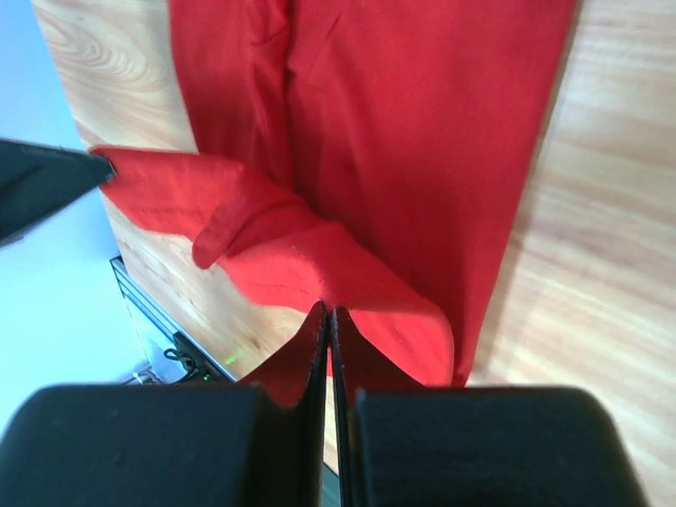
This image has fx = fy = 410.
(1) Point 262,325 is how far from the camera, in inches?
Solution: 15.8 in from the camera.
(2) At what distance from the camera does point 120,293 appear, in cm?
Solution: It's roughly 75.1 cm from the lens.
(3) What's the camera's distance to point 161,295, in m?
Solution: That's 0.605 m.
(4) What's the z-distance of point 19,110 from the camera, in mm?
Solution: 514 mm from the camera.
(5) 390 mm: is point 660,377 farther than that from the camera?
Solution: Nope.
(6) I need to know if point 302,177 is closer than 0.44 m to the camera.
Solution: Yep.
